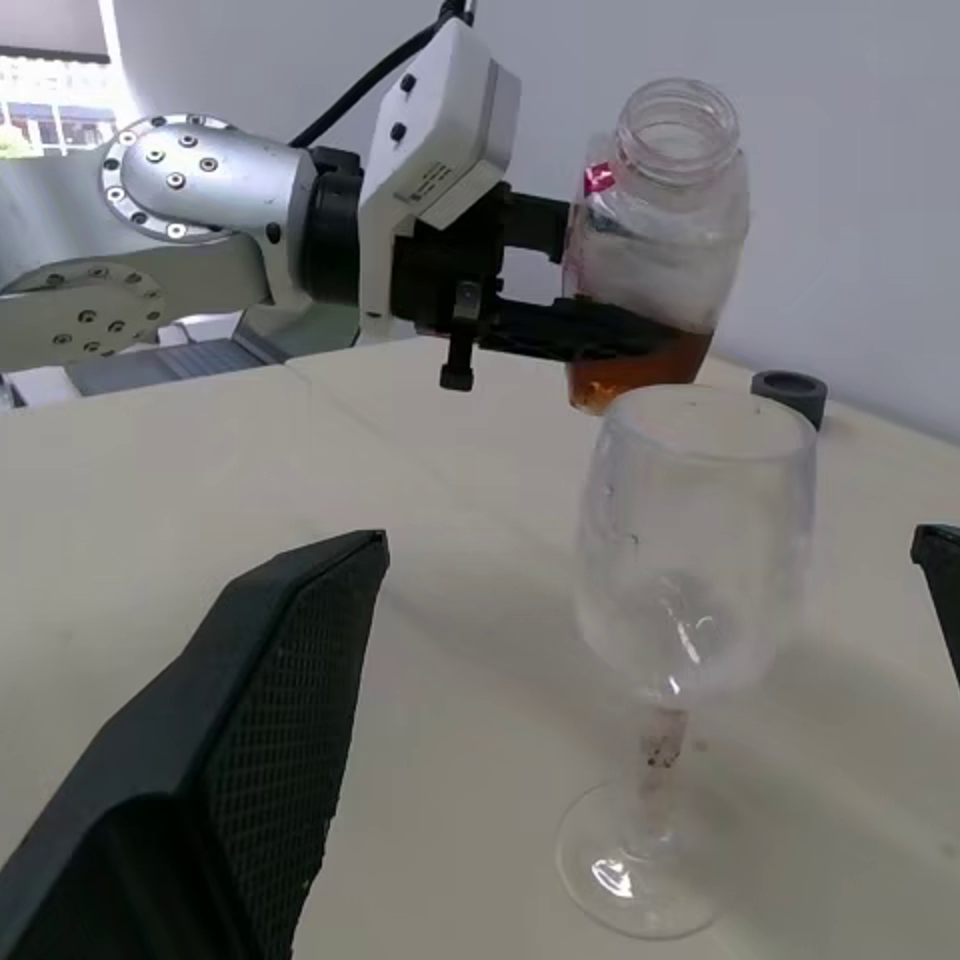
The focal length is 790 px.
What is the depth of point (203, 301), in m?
0.281
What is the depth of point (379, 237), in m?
0.256
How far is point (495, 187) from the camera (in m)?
0.266
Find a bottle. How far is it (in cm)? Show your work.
Position in the image: (653, 249)
Opposite edges: (570, 227), (734, 270)
Size in the image = √((734 − 570)² + (270 − 227)²) = 170 px
Real size ≈ 5.8 cm
Distance from the camera = focal length × real size ÷ size in the image = 790 × 5.8 ÷ 170 = 27.0 cm
